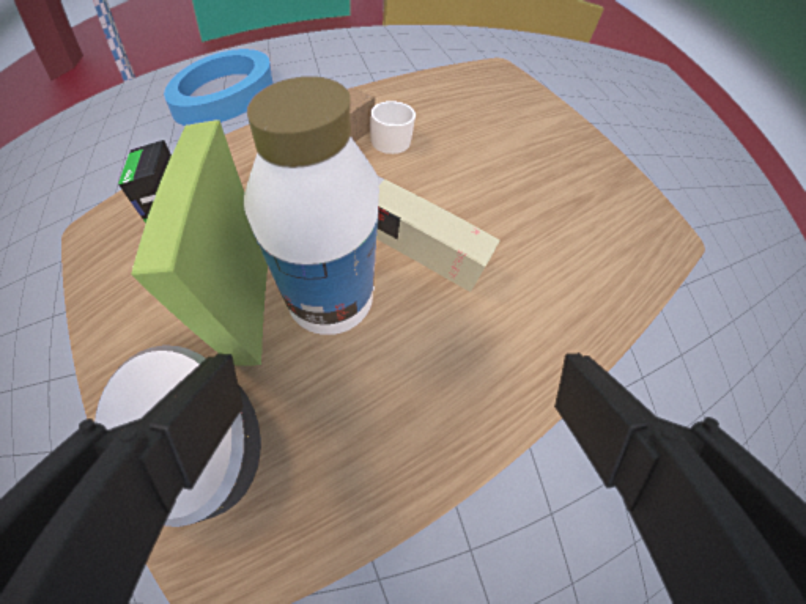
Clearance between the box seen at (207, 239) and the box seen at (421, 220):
6 cm
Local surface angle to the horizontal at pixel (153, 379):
0 deg
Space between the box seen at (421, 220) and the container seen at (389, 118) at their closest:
5 cm
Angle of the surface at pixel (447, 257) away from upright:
0 deg
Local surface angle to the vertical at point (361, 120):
0 deg
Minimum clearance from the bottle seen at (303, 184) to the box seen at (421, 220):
2 cm
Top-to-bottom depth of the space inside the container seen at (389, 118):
2 cm
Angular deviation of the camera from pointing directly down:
25 deg
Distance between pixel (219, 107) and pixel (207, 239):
21 cm
